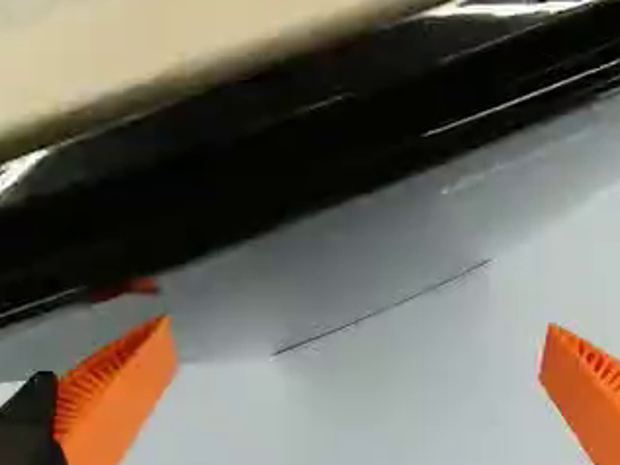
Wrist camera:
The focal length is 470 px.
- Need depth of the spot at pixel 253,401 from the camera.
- 33.6 in
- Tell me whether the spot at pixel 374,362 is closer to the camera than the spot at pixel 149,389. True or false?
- false
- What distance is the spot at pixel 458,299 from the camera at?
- 36.0 in
